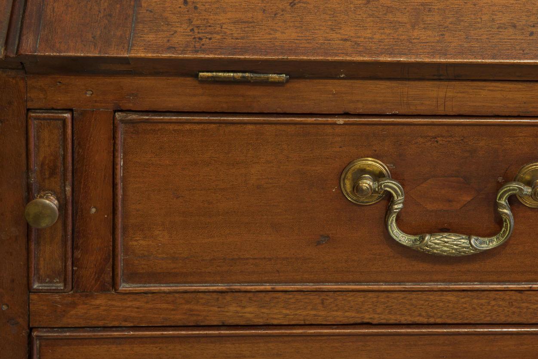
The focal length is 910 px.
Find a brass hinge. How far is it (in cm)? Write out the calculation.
Location: (243, 77)
Endpoints: (197, 76), (288, 78)
Size in the image = √((288 - 197)² + (78 - 76)²) = 91 px
Physical size ≈ 5.0 cm
Distance = focal length × physical size / size in the image = 910 × 5.0 / 91 = 50.0 cm
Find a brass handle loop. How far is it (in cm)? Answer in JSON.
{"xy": [379, 181], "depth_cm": 50.8}
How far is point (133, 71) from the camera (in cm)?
50.3
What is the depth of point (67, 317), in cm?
51.8
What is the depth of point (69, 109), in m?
0.503
